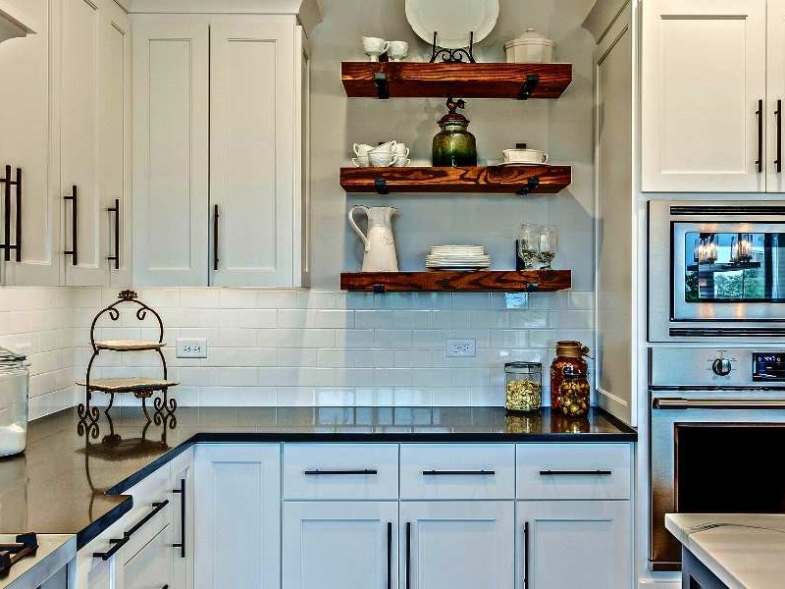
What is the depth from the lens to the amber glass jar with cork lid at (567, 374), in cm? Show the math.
Edge pixels: (570, 340), (569, 417)
True size across the line of sight ≈ 30.7 cm
Apparent size = sqrt((570 - 569)^2 + (417 - 340)^2) = 77 px
Focal length ≈ 800 px
Distance = focal length * true size / apparent size = 800 * 30.7 / 77 = 319.0 cm
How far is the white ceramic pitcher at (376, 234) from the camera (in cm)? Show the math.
Edge pixels: (373, 206), (373, 272)
True size across the line of sight ≈ 26.7 cm
Apparent size = 272 - 206 = 66 px
Distance = focal length * true size / apparent size = 800 * 26.7 / 66 = 323.6 cm
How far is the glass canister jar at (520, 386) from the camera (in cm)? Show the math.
Edge pixels: (523, 361), (523, 412)
True size across the line of sight ≈ 20.6 cm
Apparent size = 412 - 361 = 51 px
Distance = focal length * true size / apparent size = 800 * 20.6 / 51 = 323.1 cm
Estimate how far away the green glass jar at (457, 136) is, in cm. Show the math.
Edge pixels: (453, 98), (453, 167)
True size across the line of sight ≈ 27.4 cm
Apparent size = 167 - 98 = 69 px
Distance = focal length * true size / apparent size = 800 * 27.4 / 69 = 317.7 cm
